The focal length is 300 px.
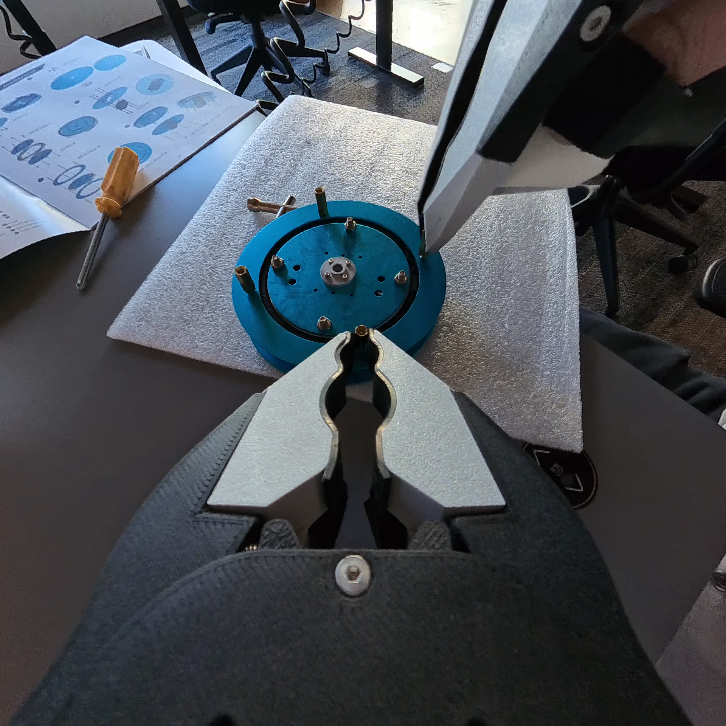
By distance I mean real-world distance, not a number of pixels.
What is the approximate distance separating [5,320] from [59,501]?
149 mm

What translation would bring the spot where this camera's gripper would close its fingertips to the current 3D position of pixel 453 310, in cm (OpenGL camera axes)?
(5.6, 1.8, -3.4)

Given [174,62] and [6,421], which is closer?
[6,421]

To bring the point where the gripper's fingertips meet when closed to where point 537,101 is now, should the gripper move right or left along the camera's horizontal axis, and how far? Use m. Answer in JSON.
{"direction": "right", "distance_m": 0.050}

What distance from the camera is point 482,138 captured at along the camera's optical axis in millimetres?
101

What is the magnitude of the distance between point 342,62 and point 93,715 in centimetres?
258.6

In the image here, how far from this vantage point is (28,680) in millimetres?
126

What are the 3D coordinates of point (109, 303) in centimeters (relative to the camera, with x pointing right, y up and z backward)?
(-17.8, 4.2, -21.3)

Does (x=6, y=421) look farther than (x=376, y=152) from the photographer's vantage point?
No

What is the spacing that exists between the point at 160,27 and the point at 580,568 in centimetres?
353.5

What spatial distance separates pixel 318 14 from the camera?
2.152 m

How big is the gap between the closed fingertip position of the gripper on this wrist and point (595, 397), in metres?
0.128

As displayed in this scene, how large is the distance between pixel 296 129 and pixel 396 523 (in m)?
0.337

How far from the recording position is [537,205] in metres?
0.223

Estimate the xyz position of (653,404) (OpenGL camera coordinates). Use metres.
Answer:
(0.150, -0.022, -0.157)

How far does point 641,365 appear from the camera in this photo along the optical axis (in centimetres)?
28.5

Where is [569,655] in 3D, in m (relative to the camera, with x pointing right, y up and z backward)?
(0.028, -0.040, -0.042)

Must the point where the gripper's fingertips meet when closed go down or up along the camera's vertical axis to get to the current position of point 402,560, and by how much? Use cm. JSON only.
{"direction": "down", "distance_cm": 4.8}

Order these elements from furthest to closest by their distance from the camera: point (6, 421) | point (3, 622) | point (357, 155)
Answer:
point (357, 155)
point (6, 421)
point (3, 622)

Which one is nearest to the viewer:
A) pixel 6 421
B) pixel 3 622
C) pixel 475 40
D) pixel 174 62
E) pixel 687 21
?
pixel 687 21

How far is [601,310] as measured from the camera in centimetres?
99.5

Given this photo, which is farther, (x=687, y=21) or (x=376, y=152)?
(x=376, y=152)

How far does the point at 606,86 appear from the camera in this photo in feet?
0.286

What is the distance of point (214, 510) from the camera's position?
0.064m

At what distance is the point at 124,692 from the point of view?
0.129 ft

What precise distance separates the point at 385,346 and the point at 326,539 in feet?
0.309

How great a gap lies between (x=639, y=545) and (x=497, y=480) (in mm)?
120
